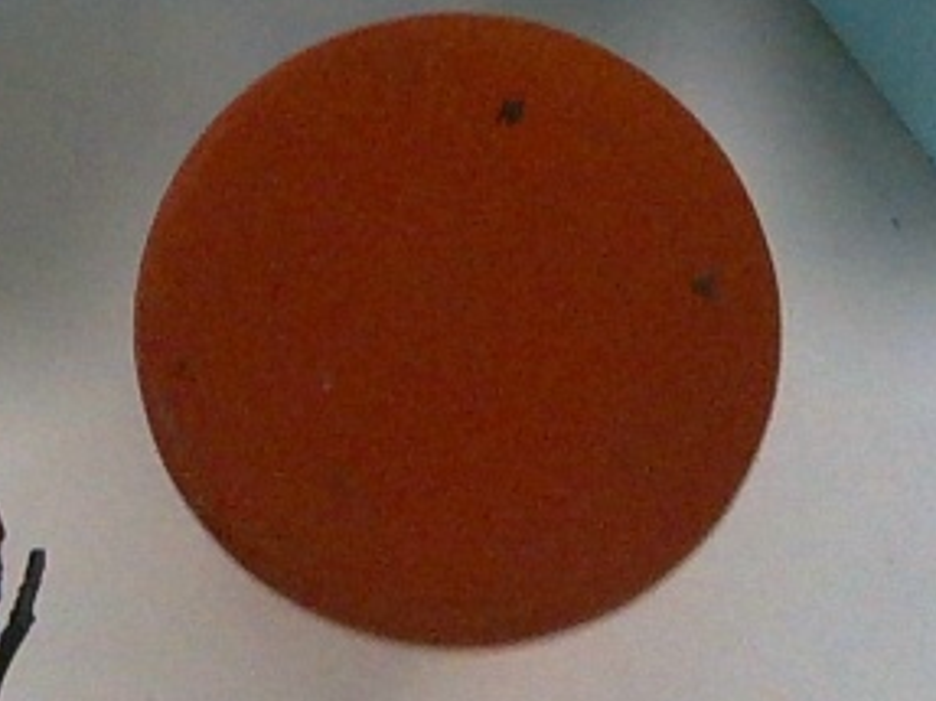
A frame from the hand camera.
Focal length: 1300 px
The width of the orange cylinder is 4 cm.
The range from the camera to the orange cylinder is 9 cm.
